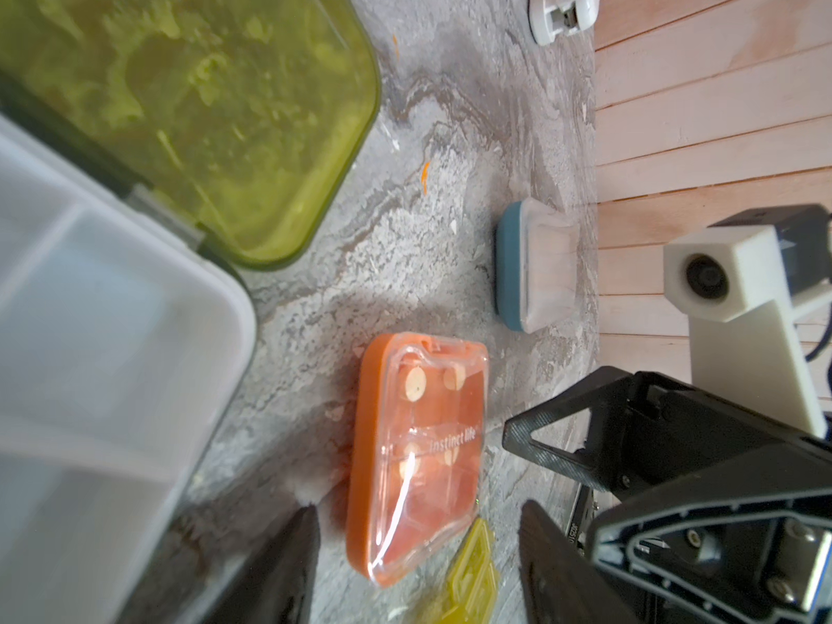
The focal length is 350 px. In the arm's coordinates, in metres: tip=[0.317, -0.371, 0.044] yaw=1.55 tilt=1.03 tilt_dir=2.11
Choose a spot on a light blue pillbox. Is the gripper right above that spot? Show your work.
Light blue pillbox: pixel (533, 264)
Spot straight below the gripper: (396, 508)
Offset right in the image ≈ 0.112 m
Offset up in the image ≈ 0.078 m
Image right, in the arm's axes = (cos(yaw), sin(yaw)) = (cos(1.55), sin(1.55)) = (0.021, 1.000)
Image up, in the arm's axes = (-sin(yaw), cos(yaw)) = (-1.000, 0.021)
Move = offset right × image right + offset up × image up = 0.112 × (0.021, 1.000) + 0.078 × (-1.000, 0.021) = (-0.076, 0.114) m
Goal = tip + move = (0.317, -0.371) + (-0.076, 0.114) = (0.241, -0.257) m
Length of the move = √((-0.076)² + 0.114²) = 0.137 m
Lined up (within 0.02 m)? 0.137 ≥ 0.02, so no
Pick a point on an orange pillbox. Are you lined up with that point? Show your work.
Orange pillbox: pixel (415, 453)
Spot straight below the gripper: (396, 508)
Offset right in the image ≈ 0.009 m
Offset up in the image ≈ 0.012 m
Image right, in the arm's axes = (cos(yaw), sin(yaw)) = (cos(1.55), sin(1.55)) = (0.021, 1.000)
Image up, in the arm's axes = (-sin(yaw), cos(yaw)) = (-1.000, 0.021)
Move = offset right × image right + offset up × image up = 0.009 × (0.021, 1.000) + 0.012 × (-1.000, 0.021) = (-0.012, 0.009) m
Goal = tip + move = (0.317, -0.371) + (-0.012, 0.009) = (0.305, -0.362) m
Length of the move = √((-0.012)² + 0.009²) = 0.015 m
Lined up (within 0.02 m)? 0.015 < 0.02, so yes
